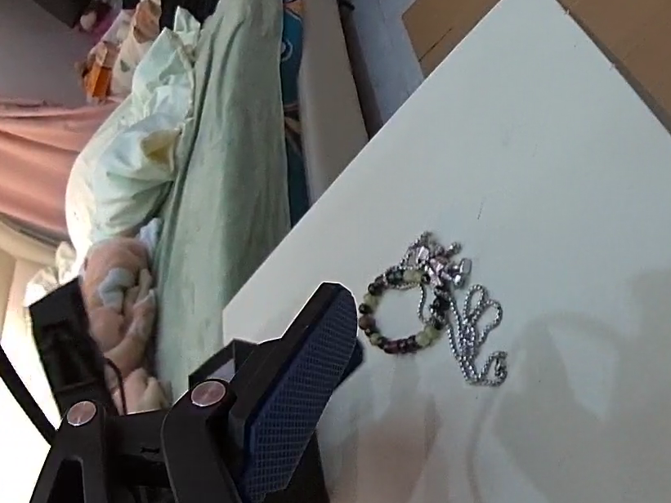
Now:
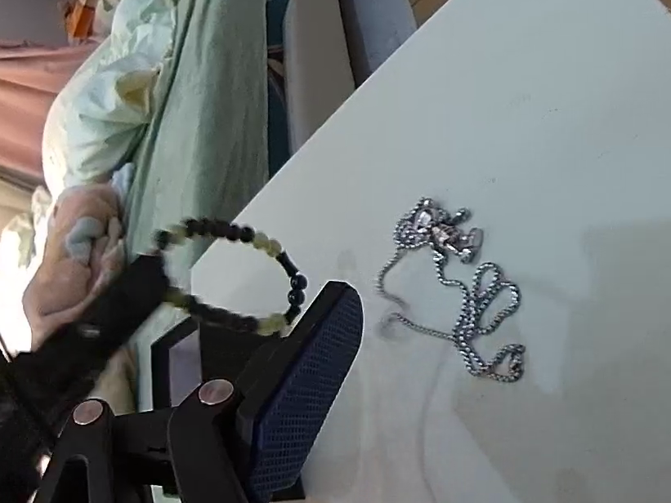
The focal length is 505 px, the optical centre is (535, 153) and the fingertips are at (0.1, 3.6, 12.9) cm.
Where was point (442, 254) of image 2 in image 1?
[440, 282]
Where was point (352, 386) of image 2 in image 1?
[362, 398]
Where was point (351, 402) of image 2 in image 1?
[364, 414]
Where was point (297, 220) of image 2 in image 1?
[319, 261]
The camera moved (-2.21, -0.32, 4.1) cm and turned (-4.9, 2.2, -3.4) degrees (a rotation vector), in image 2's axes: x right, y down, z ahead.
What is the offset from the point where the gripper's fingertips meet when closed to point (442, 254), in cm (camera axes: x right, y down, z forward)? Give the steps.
In image 1: (440, 282)
Lens distortion: small
Corrected for the turn = (440, 282) rotated by (4.9, -2.2, 3.4) degrees = (415, 231)
Disparity in x = 415 − 442 = -27 px
Pixels from centre = 415 − 535 = -120 px
Depth = (focal length × move right − pixels from centre × move ahead) / disparity = (505 × (-2.21) − (-120) × 4.1) / (-27) = (-1116.05 − (-492)) / (-27) = -624.05 / (-27) = 23.1 cm
Right of the camera ≈ -4.4 cm
Down from the camera ≈ 4.8 cm
Offset = (right, down, depth) − fingertips = (-4.4, 4.8, 23.1) − (0.1, 3.6, 12.9) = (-4.5, 1.2, 10.2) cm
If I closed now, would that point be between the fingertips? no
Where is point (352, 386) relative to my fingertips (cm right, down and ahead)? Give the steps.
In image 1: (362, 398)
Lens distortion: too large to triangulate
Depth ≈ 23.2 cm
Right of the camera ≈ -9.6 cm
Down from the camera ≈ 12.2 cm
Offset = (right, down, depth) − fingertips = (-9.6, 12.2, 23.2) − (0.1, 3.6, 12.9) = (-9.7, 8.6, 10.3) cm
If I closed now, would that point be between the fingertips? no
